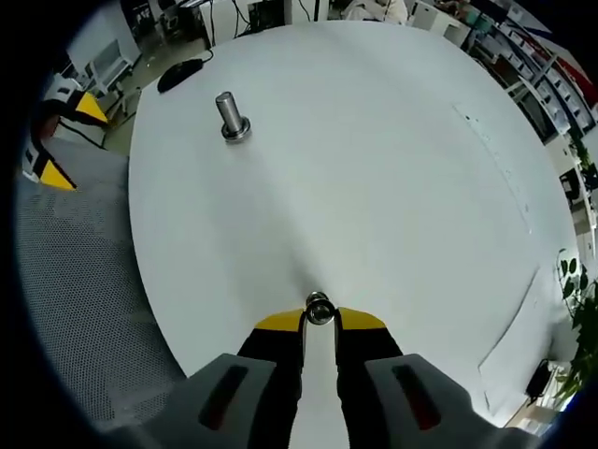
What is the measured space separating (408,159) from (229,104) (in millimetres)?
219

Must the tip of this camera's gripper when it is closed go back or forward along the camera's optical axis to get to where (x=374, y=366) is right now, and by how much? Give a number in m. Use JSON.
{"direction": "back", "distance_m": 0.073}

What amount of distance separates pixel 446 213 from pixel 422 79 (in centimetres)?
30.6

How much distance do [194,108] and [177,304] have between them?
0.946 feet

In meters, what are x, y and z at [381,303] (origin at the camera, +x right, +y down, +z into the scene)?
(0.068, 0.080, 0.177)

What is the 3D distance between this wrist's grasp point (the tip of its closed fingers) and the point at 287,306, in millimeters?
62

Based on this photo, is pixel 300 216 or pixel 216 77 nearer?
pixel 300 216

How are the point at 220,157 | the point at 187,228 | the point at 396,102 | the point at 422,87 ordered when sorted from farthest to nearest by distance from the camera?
1. the point at 422,87
2. the point at 396,102
3. the point at 220,157
4. the point at 187,228

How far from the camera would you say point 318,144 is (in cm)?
21.9

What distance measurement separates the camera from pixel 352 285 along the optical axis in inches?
7.12

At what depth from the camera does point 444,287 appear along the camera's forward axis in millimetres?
181

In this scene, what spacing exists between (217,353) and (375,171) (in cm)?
26.6

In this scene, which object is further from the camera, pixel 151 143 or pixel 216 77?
pixel 216 77

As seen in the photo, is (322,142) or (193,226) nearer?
(193,226)

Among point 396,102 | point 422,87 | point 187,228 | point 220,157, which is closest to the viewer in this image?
point 187,228

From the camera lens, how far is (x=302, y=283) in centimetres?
18.0

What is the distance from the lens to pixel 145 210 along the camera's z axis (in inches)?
7.58

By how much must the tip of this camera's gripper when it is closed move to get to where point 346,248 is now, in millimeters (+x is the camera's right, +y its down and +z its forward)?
(21, -31, 62)

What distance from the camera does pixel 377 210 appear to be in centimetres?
20.1

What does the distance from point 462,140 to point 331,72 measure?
0.826 feet

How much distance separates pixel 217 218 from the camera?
0.193 meters

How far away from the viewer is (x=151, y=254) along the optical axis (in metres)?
0.179

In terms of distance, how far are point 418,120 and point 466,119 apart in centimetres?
15.0

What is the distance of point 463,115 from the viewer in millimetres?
261

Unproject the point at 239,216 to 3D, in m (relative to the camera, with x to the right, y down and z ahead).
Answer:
(-0.075, -0.007, 0.194)

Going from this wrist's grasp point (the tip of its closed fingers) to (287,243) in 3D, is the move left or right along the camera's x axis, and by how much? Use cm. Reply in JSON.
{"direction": "left", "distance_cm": 3.6}

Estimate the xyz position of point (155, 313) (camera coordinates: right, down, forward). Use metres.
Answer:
(-0.187, 0.108, 0.161)
